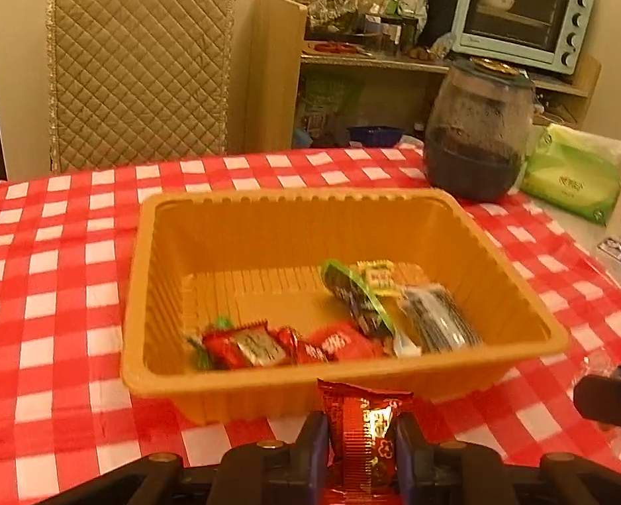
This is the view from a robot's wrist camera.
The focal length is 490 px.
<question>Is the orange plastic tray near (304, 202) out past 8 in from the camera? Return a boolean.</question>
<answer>true</answer>
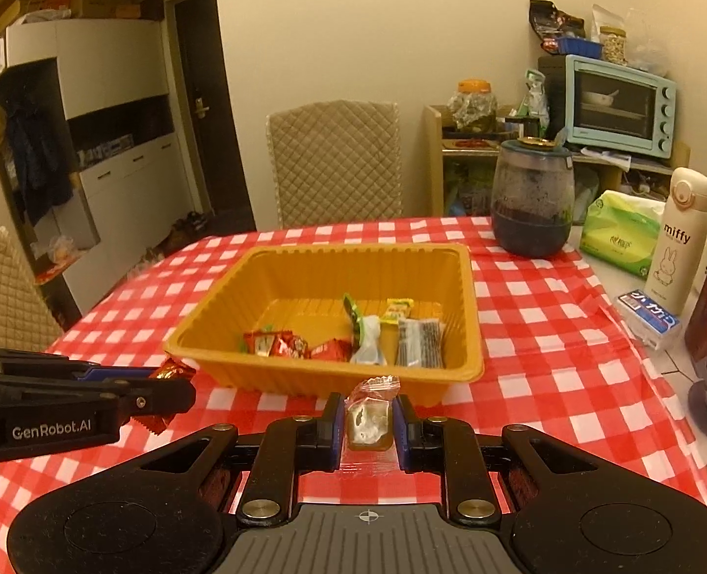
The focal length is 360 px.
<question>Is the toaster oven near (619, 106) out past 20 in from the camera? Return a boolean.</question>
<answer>true</answer>
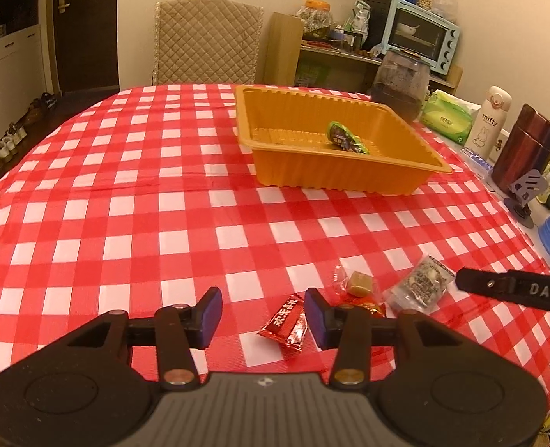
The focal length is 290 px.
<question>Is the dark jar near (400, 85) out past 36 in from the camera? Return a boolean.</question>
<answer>false</answer>
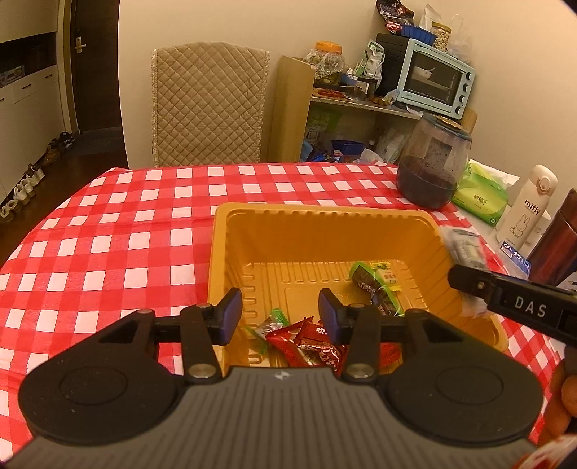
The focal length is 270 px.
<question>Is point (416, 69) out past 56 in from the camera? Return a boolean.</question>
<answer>false</answer>
